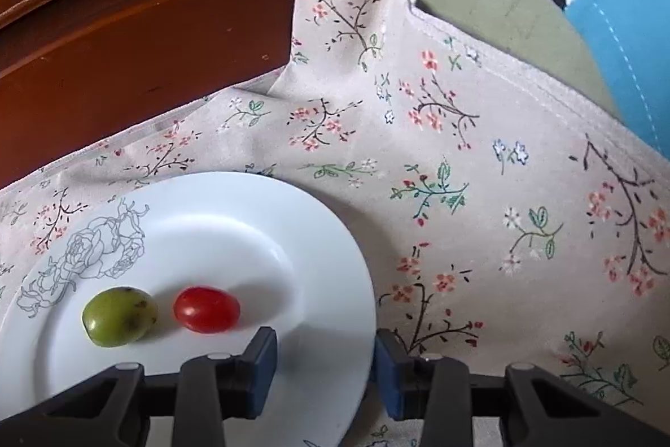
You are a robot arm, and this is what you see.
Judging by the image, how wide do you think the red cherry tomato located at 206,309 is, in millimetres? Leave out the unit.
21
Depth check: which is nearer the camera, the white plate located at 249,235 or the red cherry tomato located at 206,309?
red cherry tomato
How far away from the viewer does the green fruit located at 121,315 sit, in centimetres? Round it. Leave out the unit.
17
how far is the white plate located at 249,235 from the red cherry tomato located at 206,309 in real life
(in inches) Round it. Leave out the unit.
2
